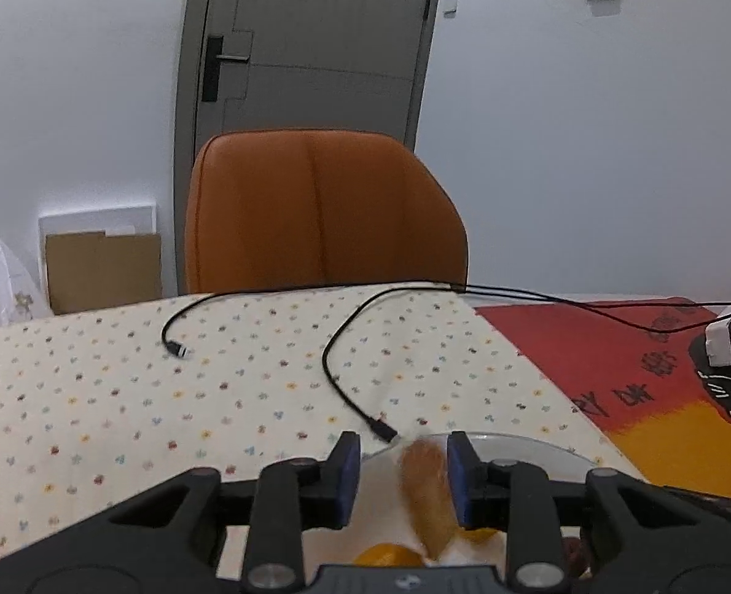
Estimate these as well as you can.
**The red-and-yellow mat at x=687, y=433 is how far from the camera, in metres?**
0.33 meters

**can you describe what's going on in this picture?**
a black gripper with blue-tipped fingers reaches over a pale plate holding a blurry brownish item and some orange round things. the plate sits on a table with a dotted cream cloth, with two black cables lying across it. behind the table there's a brown-orange chair, a grey door and pale walls.

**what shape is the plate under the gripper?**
round

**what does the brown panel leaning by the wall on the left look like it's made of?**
cardboard

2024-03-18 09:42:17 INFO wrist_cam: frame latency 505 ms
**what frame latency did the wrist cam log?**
the wrist cam logged a frame latency of 505 ms.

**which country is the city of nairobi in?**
kenya

